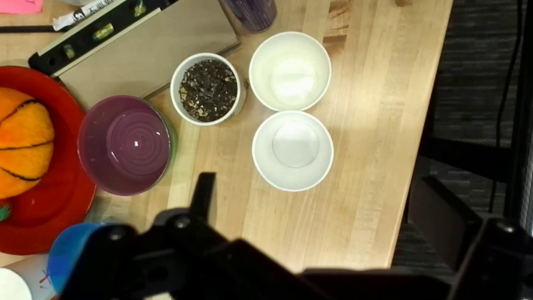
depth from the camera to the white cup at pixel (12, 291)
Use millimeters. 424 mm
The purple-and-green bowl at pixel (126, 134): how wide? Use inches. 4.7 in
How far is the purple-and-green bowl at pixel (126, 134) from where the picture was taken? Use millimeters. 455 mm
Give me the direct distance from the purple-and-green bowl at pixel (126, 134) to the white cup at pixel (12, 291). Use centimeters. 22.9 cm
